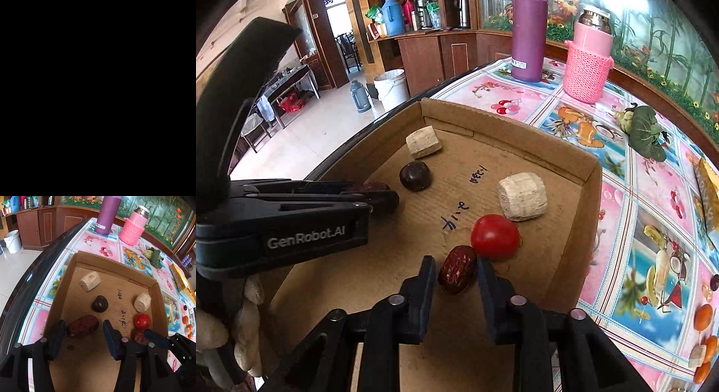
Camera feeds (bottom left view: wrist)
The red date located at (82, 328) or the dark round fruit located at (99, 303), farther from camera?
the dark round fruit
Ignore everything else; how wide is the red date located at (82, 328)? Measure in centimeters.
2.5 centimeters
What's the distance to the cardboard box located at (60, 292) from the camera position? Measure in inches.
5.1 inches
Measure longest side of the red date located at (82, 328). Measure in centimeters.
4.5 centimeters
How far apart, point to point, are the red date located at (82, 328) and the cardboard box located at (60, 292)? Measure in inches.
2.3 inches
